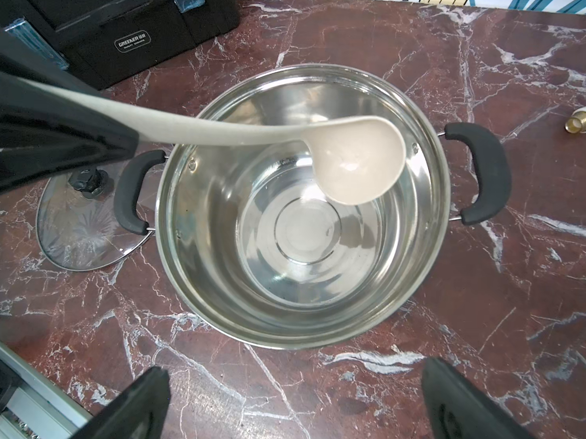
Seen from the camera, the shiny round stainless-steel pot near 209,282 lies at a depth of 25.4 cm.
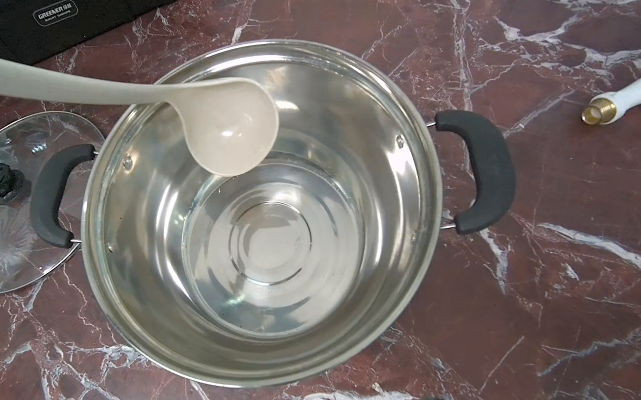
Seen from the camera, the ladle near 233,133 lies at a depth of 29.3 cm.
